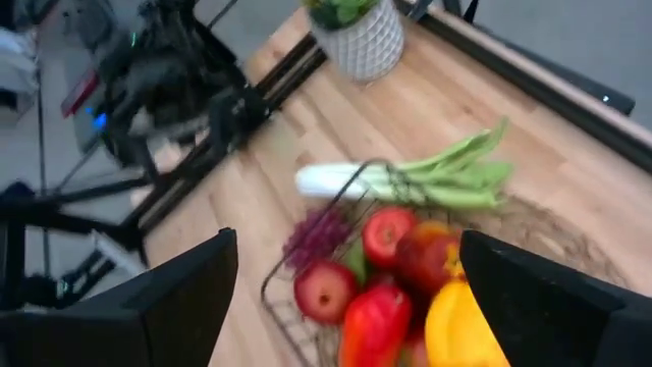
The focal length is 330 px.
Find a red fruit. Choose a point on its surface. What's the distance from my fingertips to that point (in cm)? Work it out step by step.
Where the fingertips would meet: pixel (356, 241), depth ≈ 10.9 cm
Red fruit: pixel (392, 220), depth ≈ 40.8 cm
Forward = object depth - fingertip depth = 40.8 - 10.9 = 29.9 cm
Right of the fingertips ≈ 7.4 cm
Down from the fingertips ≈ 2.5 cm
Total distance = √(forward² + right² + down²) = √(29.9² + 7.4² + 2.5²) = 30.9 cm
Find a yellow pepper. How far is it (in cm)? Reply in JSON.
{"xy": [463, 346], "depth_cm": 26.0}
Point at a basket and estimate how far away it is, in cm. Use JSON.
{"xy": [522, 223], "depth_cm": 42.2}
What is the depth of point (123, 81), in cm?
42.4
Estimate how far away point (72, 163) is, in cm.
293.0
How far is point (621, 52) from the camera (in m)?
1.19
